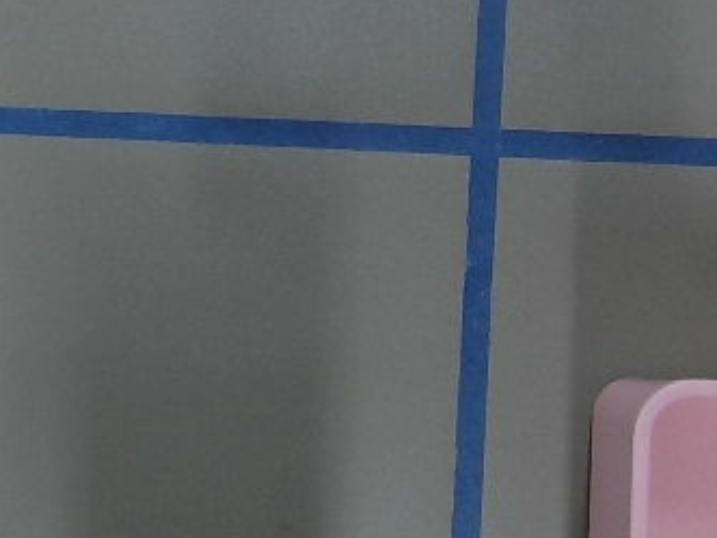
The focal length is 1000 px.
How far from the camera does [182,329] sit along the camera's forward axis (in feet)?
1.174

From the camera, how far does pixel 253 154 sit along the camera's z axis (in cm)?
35.7

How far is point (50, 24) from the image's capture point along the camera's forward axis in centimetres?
36.1

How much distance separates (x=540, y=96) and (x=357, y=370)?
0.117m

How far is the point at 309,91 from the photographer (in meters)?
0.357

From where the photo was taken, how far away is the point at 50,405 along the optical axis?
0.360 meters

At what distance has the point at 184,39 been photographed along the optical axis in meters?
0.359

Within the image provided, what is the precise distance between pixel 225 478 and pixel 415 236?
0.356ft

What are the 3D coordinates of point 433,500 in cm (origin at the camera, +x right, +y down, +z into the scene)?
(2.6, 8.0, 35.3)

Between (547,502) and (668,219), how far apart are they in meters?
0.107

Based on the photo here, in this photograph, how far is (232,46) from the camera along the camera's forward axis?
1.175 feet

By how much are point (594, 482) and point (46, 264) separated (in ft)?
0.672

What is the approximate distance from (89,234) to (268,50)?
3.66 inches

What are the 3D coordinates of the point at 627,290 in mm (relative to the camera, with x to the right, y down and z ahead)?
(94, 7, 350)

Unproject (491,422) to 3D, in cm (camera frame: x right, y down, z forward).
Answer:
(4.6, 5.3, 35.2)

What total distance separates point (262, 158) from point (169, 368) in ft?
0.269

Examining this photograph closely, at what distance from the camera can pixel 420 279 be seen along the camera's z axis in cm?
35.4

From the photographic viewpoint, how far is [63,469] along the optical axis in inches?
14.13
